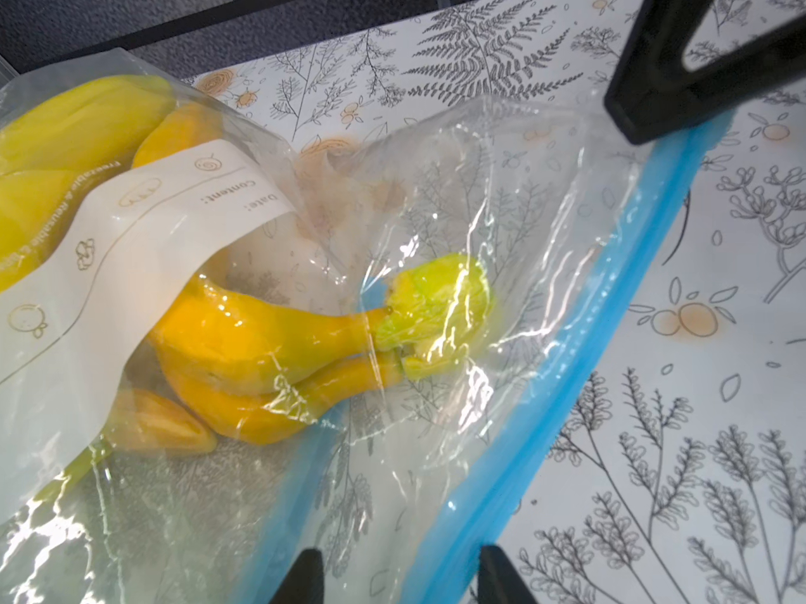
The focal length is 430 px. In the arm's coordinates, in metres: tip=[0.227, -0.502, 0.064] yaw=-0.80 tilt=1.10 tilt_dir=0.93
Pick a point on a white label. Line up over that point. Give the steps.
White label: at (1, 411)
Where the gripper would land: (437, 586)
Offset right in the picture ≈ -0.107 m
Offset up in the picture ≈ 0.037 m
Picture right, in the arm's axes = (cos(yaw), sin(yaw)) = (cos(-0.80), sin(-0.80)) = (0.697, -0.717)
Picture up, in the arm's axes = (-sin(yaw), cos(yaw)) = (0.717, 0.697)
Move = offset right × picture right + offset up × picture up = -0.107 × (0.697, -0.717) + 0.037 × (0.717, 0.697) = (-0.048, 0.103) m
Goal = tip + move = (0.227, -0.502) + (-0.048, 0.103) = (0.179, -0.399) m
Distance to move = √((-0.048)² + 0.103²) = 0.114 m
Already lined up (within 0.02 m)? 0.114 ≥ 0.02, so no
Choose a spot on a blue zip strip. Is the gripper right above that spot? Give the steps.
Blue zip strip: at (474, 516)
Where the gripper would land: (437, 586)
Offset right in the picture ≈ 0.013 m
Offset up in the picture ≈ 0.018 m
Picture right, in the arm's axes = (cos(yaw), sin(yaw)) = (cos(-0.80), sin(-0.80)) = (0.697, -0.717)
Picture up, in the arm's axes = (-sin(yaw), cos(yaw)) = (0.717, 0.697)
Move = offset right × picture right + offset up × picture up = 0.013 × (0.697, -0.717) + 0.018 × (0.717, 0.697) = (0.022, 0.003) m
Goal = tip + move = (0.227, -0.502) + (0.022, 0.003) = (0.249, -0.499) m
Distance to move = √(0.022² + 0.003²) = 0.022 m
Lined up (within 0.02 m)? 0.022 ≥ 0.02, so no
